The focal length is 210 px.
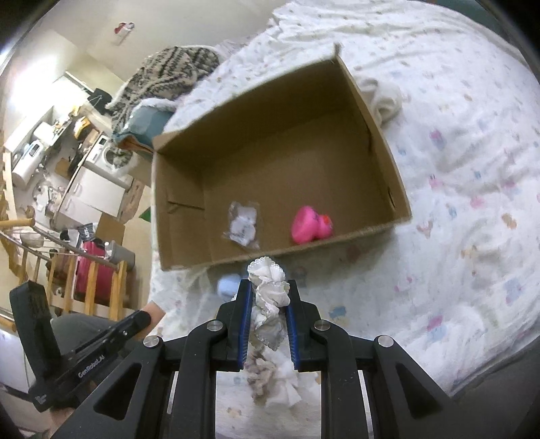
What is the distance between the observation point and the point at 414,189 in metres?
0.211

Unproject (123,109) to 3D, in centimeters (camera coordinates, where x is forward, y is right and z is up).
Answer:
(83.0, -85.2, 73.3)

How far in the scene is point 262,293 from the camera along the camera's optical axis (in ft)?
0.335

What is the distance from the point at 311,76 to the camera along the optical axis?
0.180 metres

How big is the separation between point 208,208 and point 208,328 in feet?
0.962

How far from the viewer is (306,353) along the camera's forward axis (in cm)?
6.5

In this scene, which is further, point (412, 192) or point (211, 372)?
point (412, 192)

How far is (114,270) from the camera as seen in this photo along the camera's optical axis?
1296 mm

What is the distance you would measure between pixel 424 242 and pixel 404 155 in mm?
130

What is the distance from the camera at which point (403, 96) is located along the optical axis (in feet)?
0.794

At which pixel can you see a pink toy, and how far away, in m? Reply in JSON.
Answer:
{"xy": [311, 225], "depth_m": 0.226}

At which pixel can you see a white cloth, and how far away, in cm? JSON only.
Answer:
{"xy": [280, 382], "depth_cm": 17.0}

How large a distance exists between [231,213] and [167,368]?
0.854 ft

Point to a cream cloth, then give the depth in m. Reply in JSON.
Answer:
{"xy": [385, 98], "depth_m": 0.213}

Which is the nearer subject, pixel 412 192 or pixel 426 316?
pixel 426 316

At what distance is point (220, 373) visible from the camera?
9.08 inches

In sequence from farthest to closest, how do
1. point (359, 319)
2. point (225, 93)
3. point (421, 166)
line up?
point (225, 93), point (421, 166), point (359, 319)

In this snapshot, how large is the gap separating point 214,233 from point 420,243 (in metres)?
0.296

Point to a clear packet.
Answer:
[243, 225]

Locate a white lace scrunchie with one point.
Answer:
(268, 284)

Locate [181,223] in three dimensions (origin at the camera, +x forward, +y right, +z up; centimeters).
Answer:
(29.4, -13.2, 1.6)

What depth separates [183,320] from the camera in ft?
1.035

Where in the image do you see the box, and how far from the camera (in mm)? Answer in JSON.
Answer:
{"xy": [371, 111], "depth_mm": 141}
